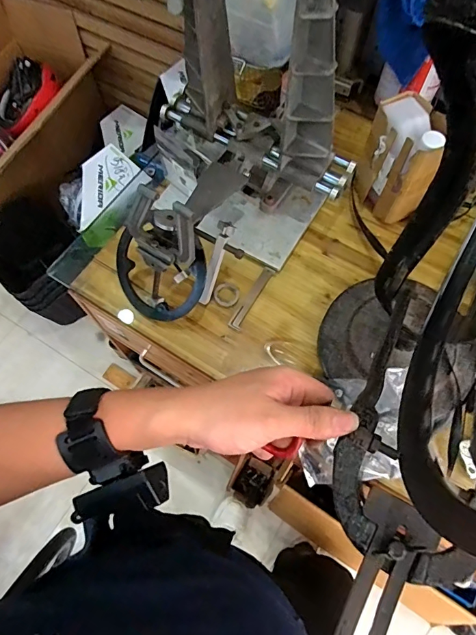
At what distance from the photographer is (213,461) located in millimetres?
1355

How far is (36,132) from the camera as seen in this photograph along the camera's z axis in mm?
1307

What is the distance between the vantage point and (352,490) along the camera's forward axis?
27.9cm

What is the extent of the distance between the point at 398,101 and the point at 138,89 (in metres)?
1.12

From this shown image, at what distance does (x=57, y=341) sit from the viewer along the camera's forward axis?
1.59 m

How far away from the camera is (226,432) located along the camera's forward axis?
0.28 meters

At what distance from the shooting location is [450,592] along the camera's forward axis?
2.589ft

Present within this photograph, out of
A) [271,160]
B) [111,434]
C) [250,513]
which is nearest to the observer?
[111,434]

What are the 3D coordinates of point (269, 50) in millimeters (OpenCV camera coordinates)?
(60, -508, 777)

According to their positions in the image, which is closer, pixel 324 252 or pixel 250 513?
pixel 324 252

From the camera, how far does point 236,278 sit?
2.453 feet

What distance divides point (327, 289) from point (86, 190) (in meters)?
0.94

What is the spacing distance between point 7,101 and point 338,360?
1.66 metres

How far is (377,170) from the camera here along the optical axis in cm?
73.8

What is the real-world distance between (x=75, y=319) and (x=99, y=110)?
821 mm

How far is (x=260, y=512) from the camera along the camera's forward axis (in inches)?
50.19

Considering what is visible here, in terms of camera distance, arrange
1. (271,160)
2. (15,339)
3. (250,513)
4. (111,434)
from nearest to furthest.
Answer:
(111,434) → (271,160) → (250,513) → (15,339)

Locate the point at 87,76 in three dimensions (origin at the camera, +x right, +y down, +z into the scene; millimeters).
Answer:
(-542, -864, 1469)

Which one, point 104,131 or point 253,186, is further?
point 104,131

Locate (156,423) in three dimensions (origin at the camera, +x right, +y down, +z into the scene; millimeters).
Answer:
(-58, 75, 289)

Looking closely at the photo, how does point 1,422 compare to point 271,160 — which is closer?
point 1,422

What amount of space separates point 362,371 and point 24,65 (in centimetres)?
169.5

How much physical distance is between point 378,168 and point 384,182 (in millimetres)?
26
